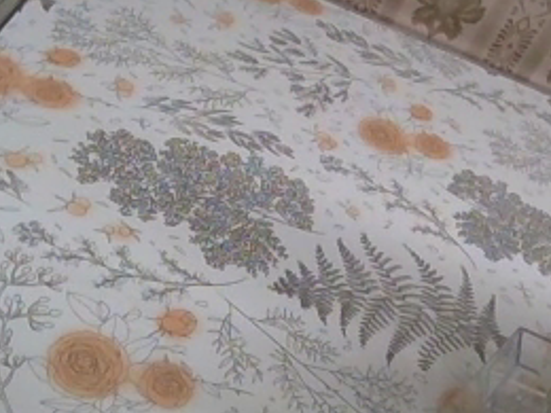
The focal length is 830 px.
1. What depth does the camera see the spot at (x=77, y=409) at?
The depth is 39.2 cm.
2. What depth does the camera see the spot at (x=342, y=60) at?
The depth is 67.7 cm.
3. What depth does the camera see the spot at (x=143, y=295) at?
The depth is 45.1 cm.
